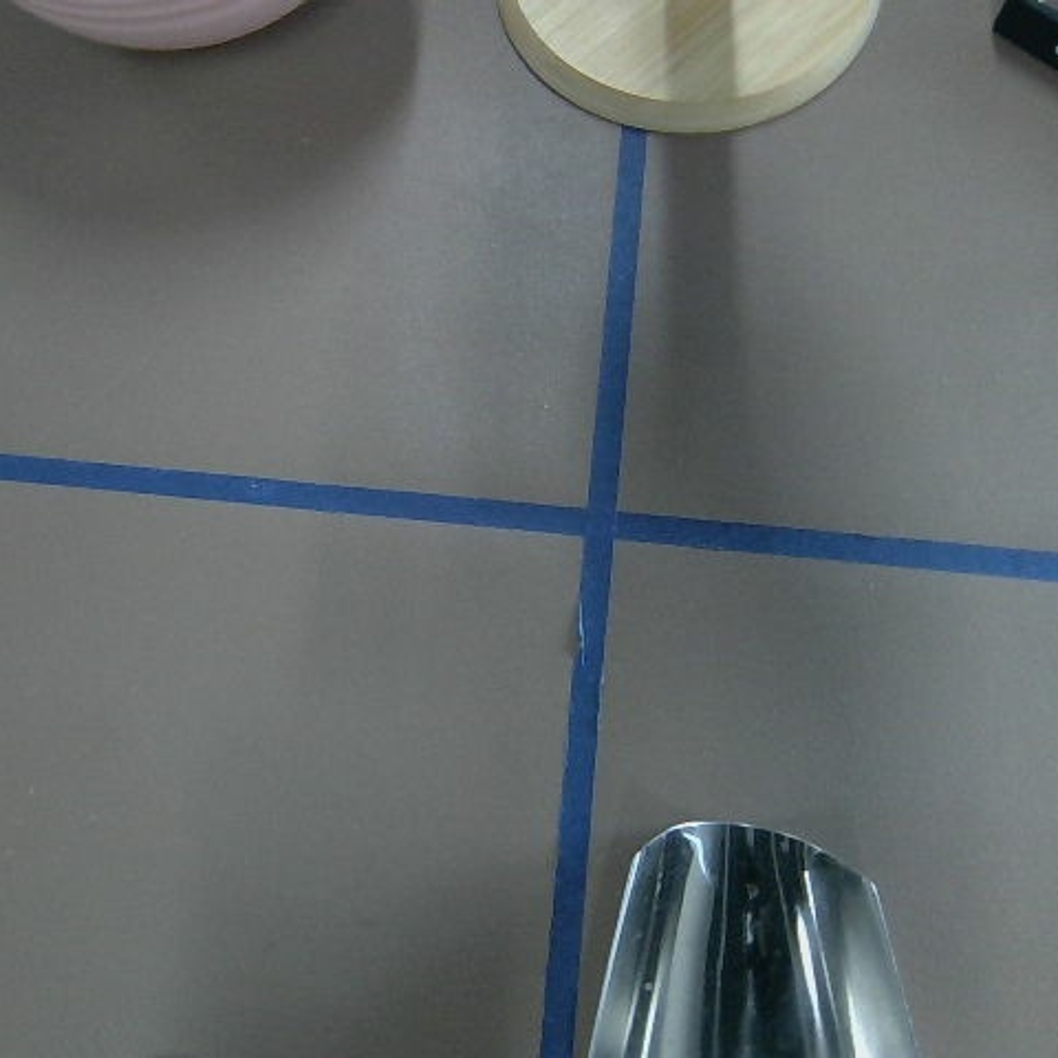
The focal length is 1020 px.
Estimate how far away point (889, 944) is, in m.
0.31
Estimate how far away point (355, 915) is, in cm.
32.7
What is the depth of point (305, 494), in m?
0.36
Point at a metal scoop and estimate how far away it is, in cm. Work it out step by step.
Location: (752, 948)
Opposite edges: (616, 940), (889, 940)
Apparent size = 889 - 616 = 273 px
Real size ≈ 8.2 cm
Depth = focal length × real size / apparent size = 1020 × 8.2 / 273 = 30.6 cm
